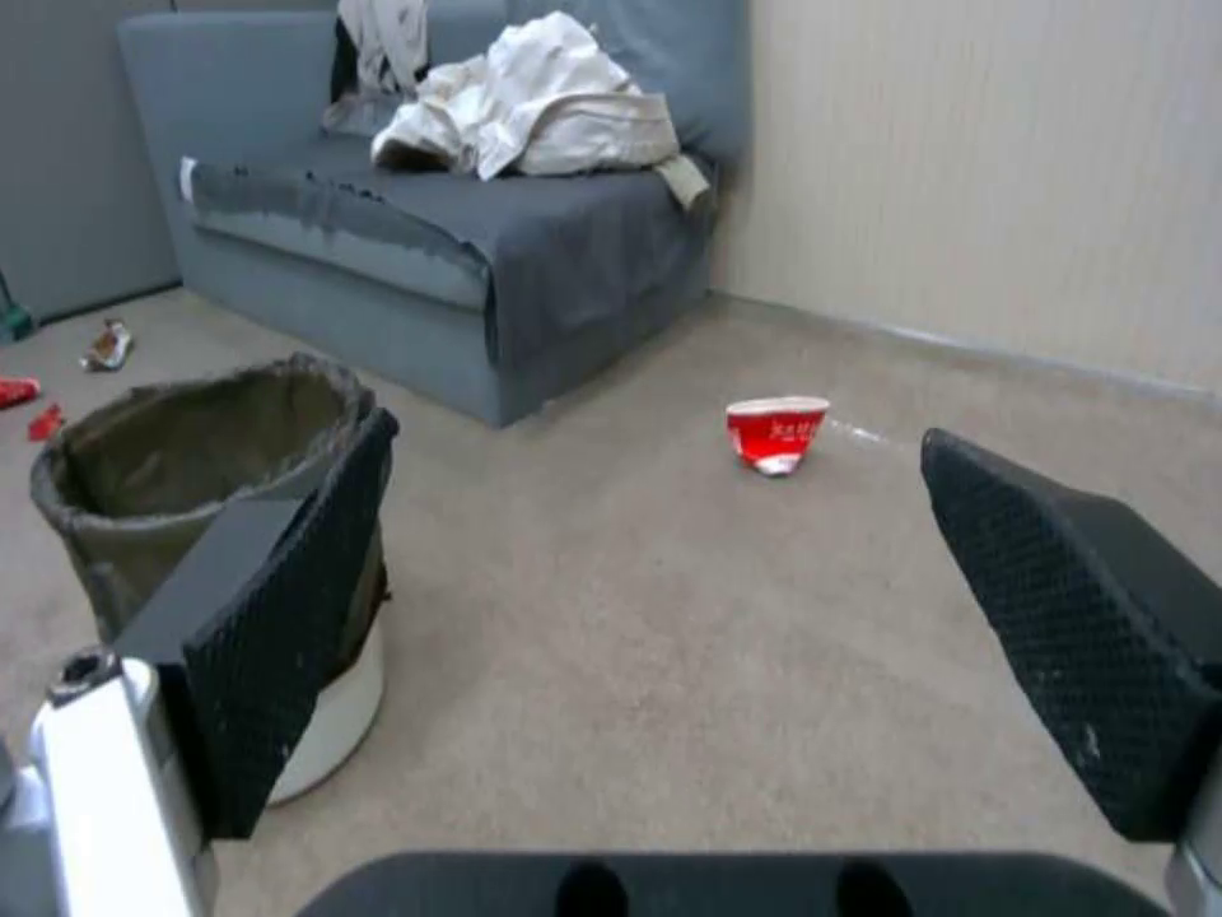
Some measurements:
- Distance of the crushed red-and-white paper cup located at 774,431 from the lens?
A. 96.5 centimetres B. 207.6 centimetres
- A
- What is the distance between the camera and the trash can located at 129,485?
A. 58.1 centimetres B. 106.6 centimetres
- A
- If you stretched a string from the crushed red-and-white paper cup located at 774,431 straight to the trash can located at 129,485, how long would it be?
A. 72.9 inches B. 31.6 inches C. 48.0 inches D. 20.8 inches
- B
